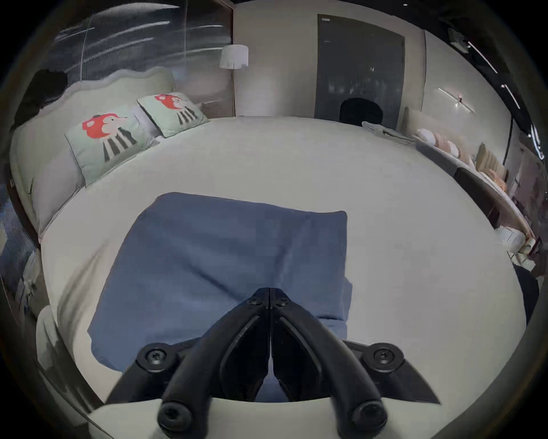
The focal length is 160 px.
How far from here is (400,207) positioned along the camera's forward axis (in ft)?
0.72

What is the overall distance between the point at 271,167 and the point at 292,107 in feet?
8.47

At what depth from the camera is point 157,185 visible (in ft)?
0.91

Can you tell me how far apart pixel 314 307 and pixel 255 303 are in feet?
0.16

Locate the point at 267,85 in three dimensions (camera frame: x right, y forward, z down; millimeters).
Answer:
(-113, 2013, -2167)

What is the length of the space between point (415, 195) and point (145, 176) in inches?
25.05

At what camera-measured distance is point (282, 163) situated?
0.33 meters

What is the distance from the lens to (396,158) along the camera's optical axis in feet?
1.42

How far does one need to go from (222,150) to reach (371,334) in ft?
1.58

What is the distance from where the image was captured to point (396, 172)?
1.097ft

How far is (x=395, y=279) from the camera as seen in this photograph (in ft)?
0.42

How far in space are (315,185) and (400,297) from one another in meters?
0.20

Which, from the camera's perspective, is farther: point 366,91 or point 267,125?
point 366,91

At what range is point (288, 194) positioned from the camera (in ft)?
0.78

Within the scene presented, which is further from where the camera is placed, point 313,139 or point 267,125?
point 267,125

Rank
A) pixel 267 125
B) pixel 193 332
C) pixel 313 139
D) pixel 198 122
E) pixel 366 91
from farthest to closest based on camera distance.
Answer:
pixel 366 91
pixel 198 122
pixel 267 125
pixel 313 139
pixel 193 332

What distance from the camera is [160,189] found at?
26.4 cm

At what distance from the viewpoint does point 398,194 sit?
25.0 centimetres

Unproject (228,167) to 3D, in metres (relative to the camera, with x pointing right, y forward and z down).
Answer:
(-0.095, 0.317, -0.110)

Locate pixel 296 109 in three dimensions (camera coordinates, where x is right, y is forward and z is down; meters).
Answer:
(0.367, 2.222, -1.798)

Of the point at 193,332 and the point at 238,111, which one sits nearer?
the point at 193,332

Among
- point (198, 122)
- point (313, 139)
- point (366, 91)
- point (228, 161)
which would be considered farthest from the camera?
point (366, 91)

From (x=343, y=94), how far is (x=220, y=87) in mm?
1884
